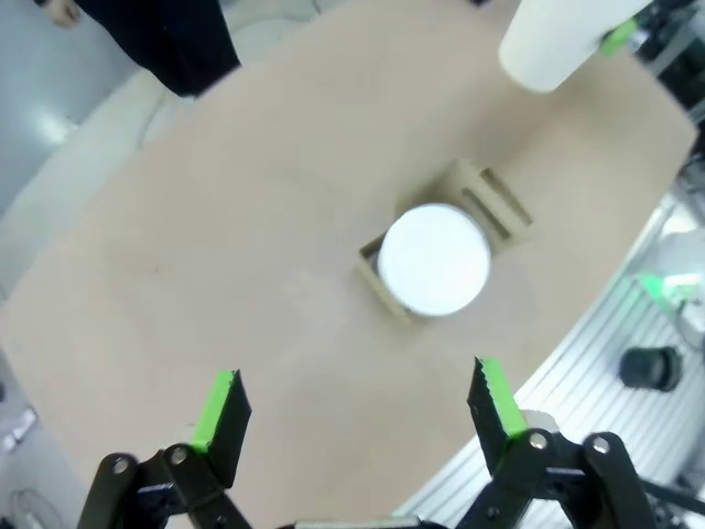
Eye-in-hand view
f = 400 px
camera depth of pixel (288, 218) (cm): 51
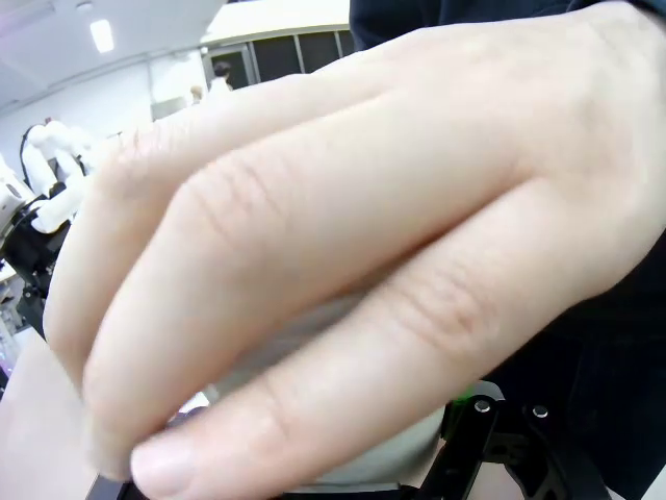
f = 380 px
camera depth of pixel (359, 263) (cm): 7
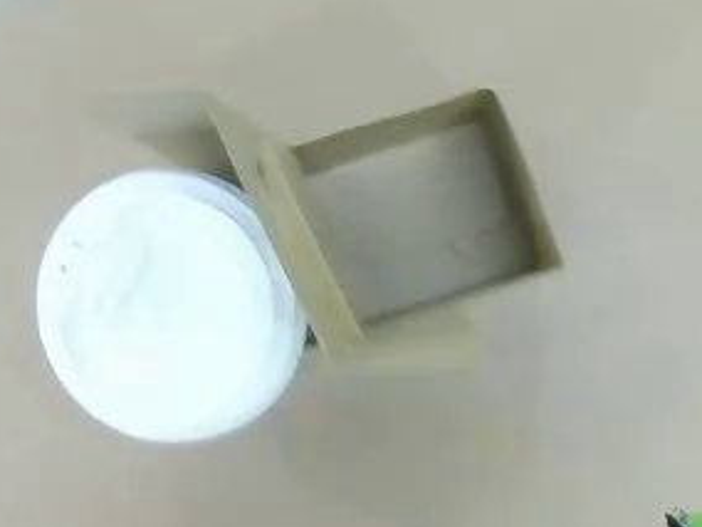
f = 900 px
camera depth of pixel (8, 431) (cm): 47
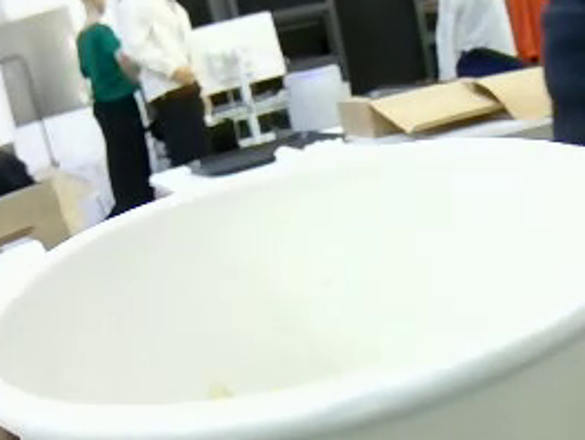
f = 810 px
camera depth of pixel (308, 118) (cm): 499
